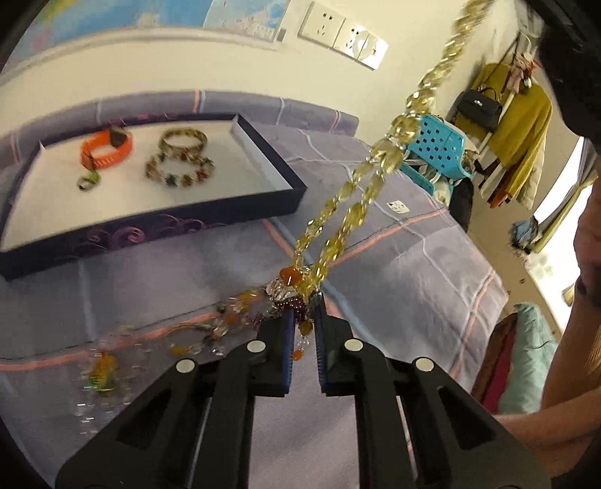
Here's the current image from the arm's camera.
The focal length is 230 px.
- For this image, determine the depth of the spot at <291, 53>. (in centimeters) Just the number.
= 32.8
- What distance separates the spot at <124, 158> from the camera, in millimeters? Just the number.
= 183
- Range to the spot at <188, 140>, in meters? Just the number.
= 0.248
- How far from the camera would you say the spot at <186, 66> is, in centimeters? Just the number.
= 24.7
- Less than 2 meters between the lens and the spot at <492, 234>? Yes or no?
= Yes.
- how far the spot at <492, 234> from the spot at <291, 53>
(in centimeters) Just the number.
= 160.0
